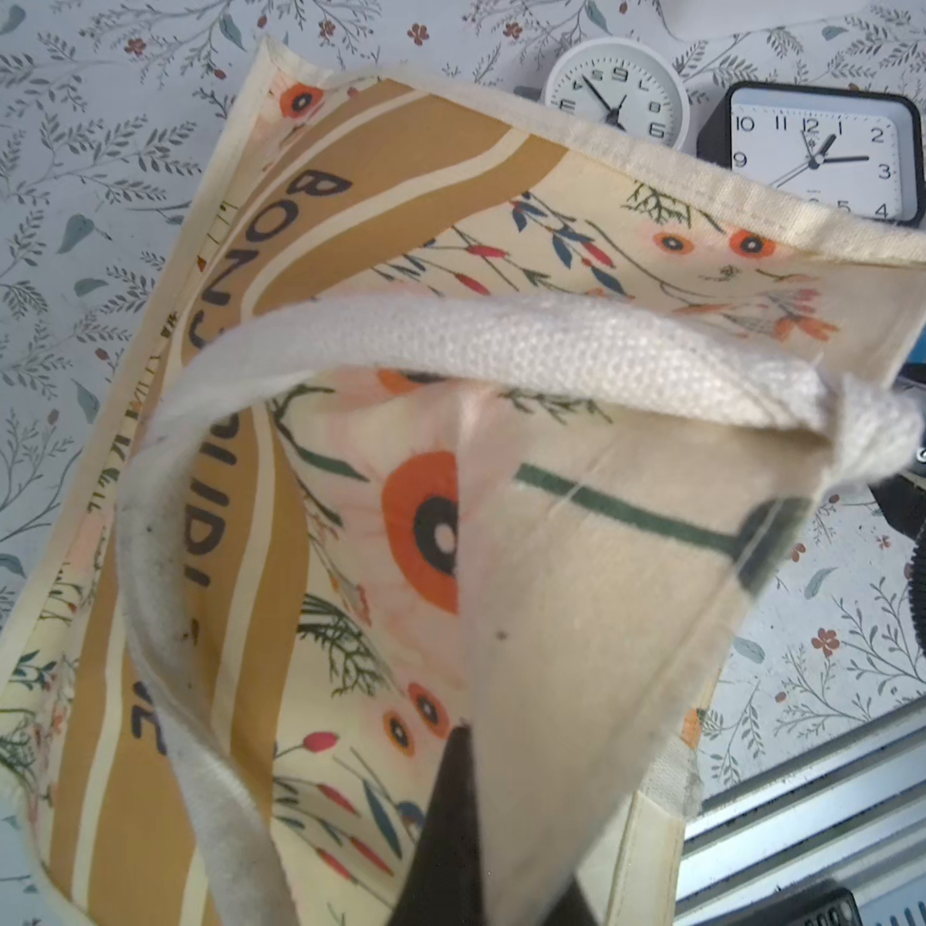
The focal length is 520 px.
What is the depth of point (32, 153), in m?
0.374
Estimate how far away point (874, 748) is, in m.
0.358
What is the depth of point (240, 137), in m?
0.321
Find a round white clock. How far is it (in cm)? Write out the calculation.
Location: (611, 82)
Edges: (556, 62), (688, 107)
Size in pixels = √((688 − 556)² + (107 − 62)²) = 139 px
True size ≈ 10.0 cm
Distance = focal length × true size / size in pixels = 520 × 10.0 / 139 = 37.4 cm
